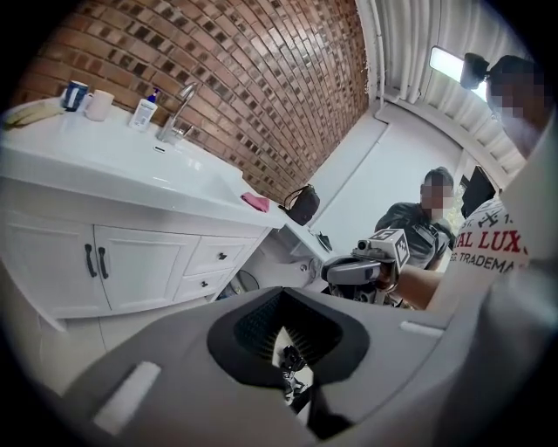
How far do you reckon point (186, 127) is from point (252, 120)?
[A] 0.76 m
[B] 0.39 m
=> B
Can you tell how far point (341, 187) is from the camera?
[A] 2.48 m
[B] 0.49 m
[C] 1.44 m
[D] 0.84 m
=> C
Point (351, 121) — depth?
[A] 2.57 m
[B] 1.32 m
[C] 5.02 m
[D] 0.67 m
=> B
Camera distance of point (226, 170)?
[A] 0.75 m
[B] 1.16 m
=> A
Looking at this photo, what's the depth of point (186, 127)?
[A] 0.48 m
[B] 0.23 m
[C] 0.11 m
=> A
Tell me how far into the scene point (252, 120) sits, measured from the camera.
[A] 0.19 m
[B] 0.69 m
[C] 0.37 m
[D] 1.31 m
=> B
